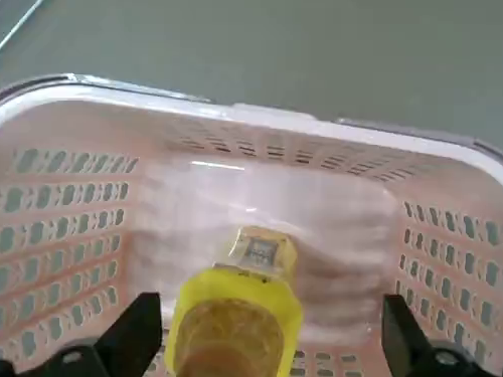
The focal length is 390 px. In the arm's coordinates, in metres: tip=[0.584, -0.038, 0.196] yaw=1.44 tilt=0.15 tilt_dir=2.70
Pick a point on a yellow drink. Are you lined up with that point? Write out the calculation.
Yellow drink: at (234, 331)
Spot straight below the gripper: (275, 277)
Offset right in the image ≈ -0.016 m
Offset up in the image ≈ -0.012 m
Image right, in the arm's axes = (cos(yaw), sin(yaw)) = (cos(1.44), sin(1.44)) = (0.130, 0.991)
Image up, in the arm's axes = (-sin(yaw), cos(yaw)) = (-0.991, 0.130)
Move = offset right × image right + offset up × image up = -0.016 × (0.130, 0.991) + (-0.012) × (-0.991, 0.130) = (0.010, -0.017) m
Goal = tip + move = (0.584, -0.038) + (0.010, -0.017) = (0.594, -0.055) m
Distance to move = √(0.010² + (-0.017)²) = 0.01972 m
Lined up (within 0.02 m)? 0.01972 < 0.02, so yes
